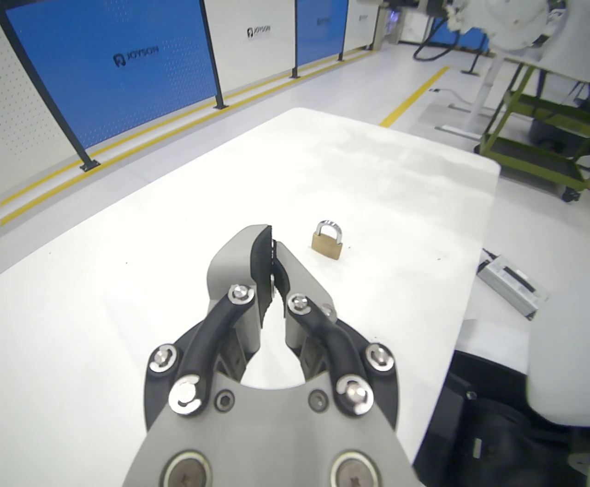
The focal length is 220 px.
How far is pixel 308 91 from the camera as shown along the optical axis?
2.584 metres

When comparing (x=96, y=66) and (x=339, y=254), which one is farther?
(x=96, y=66)

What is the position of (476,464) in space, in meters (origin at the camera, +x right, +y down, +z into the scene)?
(0.422, 0.463, 0.404)

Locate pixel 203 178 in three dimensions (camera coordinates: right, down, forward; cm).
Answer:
(-16.5, -14.8, 47.7)

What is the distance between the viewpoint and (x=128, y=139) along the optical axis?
1.836 metres

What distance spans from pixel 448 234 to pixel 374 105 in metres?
2.536

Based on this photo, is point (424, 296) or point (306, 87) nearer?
point (424, 296)

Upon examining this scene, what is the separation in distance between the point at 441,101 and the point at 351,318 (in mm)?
3254

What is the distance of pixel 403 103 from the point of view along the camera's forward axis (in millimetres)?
2319

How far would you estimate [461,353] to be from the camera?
0.492 m

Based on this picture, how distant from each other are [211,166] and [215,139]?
1.607 m

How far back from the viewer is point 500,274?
0.901 metres

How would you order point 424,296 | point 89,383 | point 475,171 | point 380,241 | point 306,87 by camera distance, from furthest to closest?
point 306,87 → point 475,171 → point 380,241 → point 424,296 → point 89,383

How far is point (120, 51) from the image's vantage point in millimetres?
1496

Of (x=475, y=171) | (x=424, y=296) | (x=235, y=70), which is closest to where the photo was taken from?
(x=424, y=296)

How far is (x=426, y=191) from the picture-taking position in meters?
0.426

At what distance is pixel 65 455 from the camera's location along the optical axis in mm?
183

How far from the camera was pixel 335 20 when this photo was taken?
318.0 cm

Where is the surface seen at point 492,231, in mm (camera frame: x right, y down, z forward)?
(1202, -81, 1172)

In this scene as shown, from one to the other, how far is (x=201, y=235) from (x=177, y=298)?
0.385 ft

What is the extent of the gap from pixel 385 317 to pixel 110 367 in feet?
1.077

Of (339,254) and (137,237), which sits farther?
(137,237)

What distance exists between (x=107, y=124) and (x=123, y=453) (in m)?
2.227
